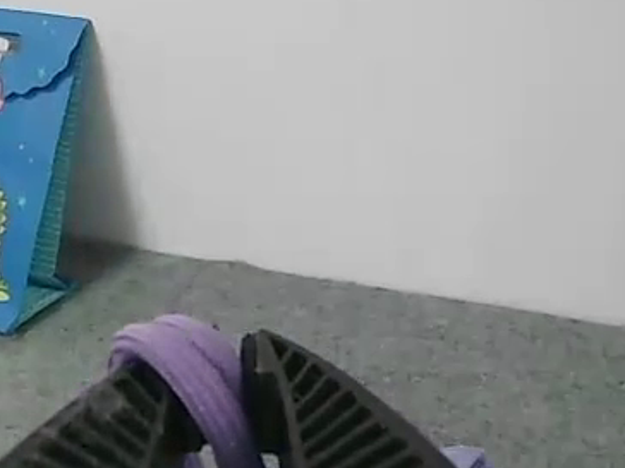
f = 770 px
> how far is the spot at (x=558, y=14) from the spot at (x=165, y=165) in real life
about 0.347 metres
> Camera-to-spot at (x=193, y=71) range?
about 0.614 metres
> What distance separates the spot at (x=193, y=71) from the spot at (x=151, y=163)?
about 0.103 metres
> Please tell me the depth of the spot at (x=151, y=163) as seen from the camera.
about 0.675 metres
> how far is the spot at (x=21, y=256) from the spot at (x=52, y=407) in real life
about 0.139 metres
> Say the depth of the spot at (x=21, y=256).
about 0.626 metres
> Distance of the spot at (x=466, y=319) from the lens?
about 0.589 metres
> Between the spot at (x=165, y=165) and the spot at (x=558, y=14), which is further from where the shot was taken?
the spot at (x=165, y=165)
